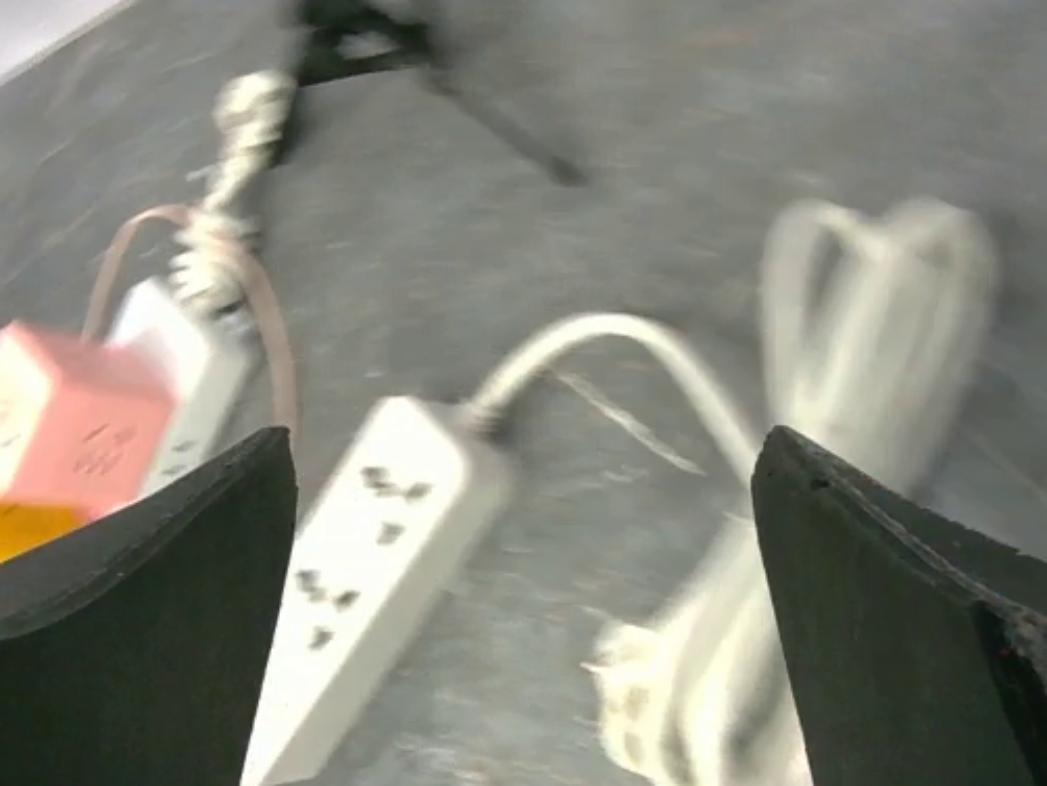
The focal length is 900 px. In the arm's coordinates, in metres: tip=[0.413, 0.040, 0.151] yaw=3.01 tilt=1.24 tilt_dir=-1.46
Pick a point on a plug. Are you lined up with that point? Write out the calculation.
Plug: at (67, 411)
Spot straight below the gripper: (813, 510)
Gap right in the image ≈ -0.280 m
Gap up in the image ≈ 0.051 m
Image right, in the arm's axes = (cos(yaw), sin(yaw)) = (cos(3.01), sin(3.01)) = (-0.991, 0.131)
Image up, in the arm's axes = (-sin(yaw), cos(yaw)) = (-0.131, -0.991)
Move = gap right × image right + gap up × image up = -0.280 × (-0.991, 0.131) + 0.051 × (-0.131, -0.991) = (0.271, -0.087) m
Target = tip + move = (0.413, 0.040) + (0.271, -0.087) = (0.684, -0.047) m
Length of the move = √(0.271² + (-0.087)²) = 0.285 m
Lined up (within 0.02 m)? 0.285 ≥ 0.02, so no
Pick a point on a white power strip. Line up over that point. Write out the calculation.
White power strip: at (418, 486)
Spot straight below the gripper: (813, 510)
Gap right in the image ≈ -0.128 m
Gap up in the image ≈ 0.014 m
Image right, in the arm's axes = (cos(yaw), sin(yaw)) = (cos(3.01), sin(3.01)) = (-0.991, 0.131)
Image up, in the arm's axes = (-sin(yaw), cos(yaw)) = (-0.131, -0.991)
Move = gap right × image right + gap up × image up = -0.128 × (-0.991, 0.131) + 0.014 × (-0.131, -0.991) = (0.125, -0.031) m
Target = tip + move = (0.413, 0.040) + (0.125, -0.031) = (0.538, 0.009) m
Length of the move = √(0.125² + (-0.031)²) = 0.129 m
Already lined up (within 0.02 m)? 0.129 ≥ 0.02, so no
